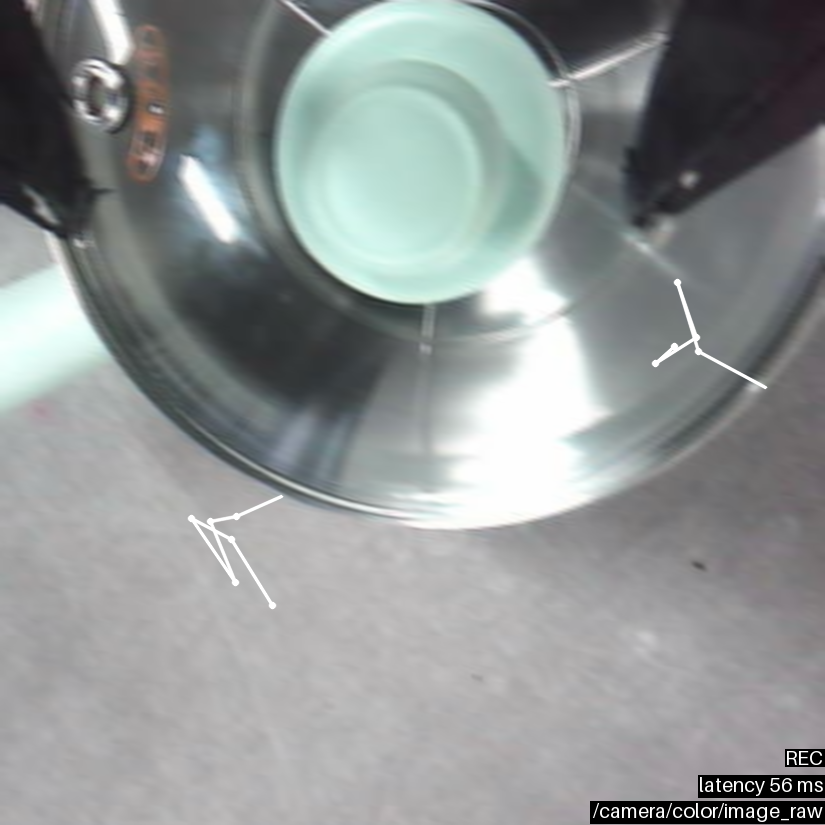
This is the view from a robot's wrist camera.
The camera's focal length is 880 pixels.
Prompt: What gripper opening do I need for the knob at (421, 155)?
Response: about 4.8 cm

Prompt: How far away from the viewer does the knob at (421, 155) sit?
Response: about 12.8 cm

